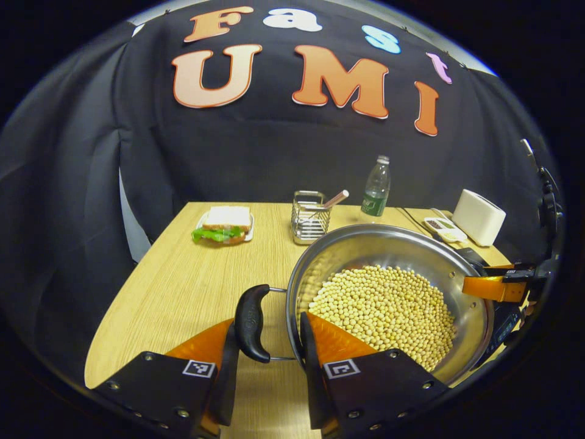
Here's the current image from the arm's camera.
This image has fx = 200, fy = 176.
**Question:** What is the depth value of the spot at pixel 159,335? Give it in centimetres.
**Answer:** 17.1

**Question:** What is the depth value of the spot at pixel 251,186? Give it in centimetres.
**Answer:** 69.0

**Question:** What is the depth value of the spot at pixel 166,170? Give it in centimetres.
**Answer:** 60.4

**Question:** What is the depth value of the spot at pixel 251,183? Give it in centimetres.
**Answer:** 68.4

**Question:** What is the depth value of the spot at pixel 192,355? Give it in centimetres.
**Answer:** 6.8

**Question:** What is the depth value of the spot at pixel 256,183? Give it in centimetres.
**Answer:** 68.6

